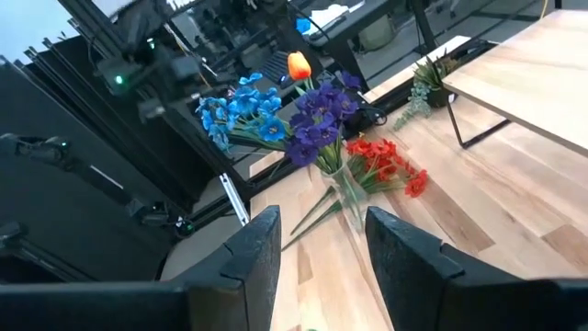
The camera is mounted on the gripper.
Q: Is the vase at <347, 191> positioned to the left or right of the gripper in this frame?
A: right
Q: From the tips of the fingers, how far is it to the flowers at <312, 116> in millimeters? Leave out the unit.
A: 267
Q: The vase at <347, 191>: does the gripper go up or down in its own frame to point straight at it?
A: down
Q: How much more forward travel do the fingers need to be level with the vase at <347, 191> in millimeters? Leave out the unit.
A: 358
